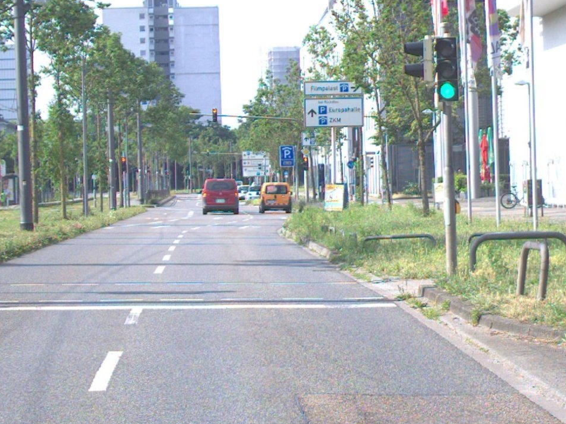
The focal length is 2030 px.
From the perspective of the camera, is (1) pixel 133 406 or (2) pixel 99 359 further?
(2) pixel 99 359

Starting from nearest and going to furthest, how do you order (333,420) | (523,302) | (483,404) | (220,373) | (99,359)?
(333,420) < (483,404) < (220,373) < (99,359) < (523,302)

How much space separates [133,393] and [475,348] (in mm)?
4254

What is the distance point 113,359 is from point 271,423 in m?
4.22

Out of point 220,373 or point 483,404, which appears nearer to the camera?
point 483,404

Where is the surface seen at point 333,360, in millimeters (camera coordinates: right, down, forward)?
(403, 1182, 16268)

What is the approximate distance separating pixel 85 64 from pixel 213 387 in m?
60.4

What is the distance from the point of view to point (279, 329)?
19.2m

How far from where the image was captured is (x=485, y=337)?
18016 mm

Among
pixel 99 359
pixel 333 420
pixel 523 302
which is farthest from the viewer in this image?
pixel 523 302

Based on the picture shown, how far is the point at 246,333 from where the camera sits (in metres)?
19.0

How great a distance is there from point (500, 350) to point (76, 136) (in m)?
58.3

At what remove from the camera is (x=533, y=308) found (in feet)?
61.9

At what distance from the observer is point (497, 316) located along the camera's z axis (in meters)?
18.7

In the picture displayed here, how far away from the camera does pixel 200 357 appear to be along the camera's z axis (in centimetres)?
1647

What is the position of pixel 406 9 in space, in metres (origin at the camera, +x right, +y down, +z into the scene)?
(3.57, -5.81, 58.69)

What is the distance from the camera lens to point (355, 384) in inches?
569

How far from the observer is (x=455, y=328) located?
19.1m

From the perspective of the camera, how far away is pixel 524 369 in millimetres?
15466

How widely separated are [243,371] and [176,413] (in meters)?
2.65

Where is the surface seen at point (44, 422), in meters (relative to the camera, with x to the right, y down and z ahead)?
(-1.45, 1.27, 12.36)

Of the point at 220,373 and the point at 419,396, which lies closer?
the point at 419,396

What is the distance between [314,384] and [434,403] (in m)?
1.25
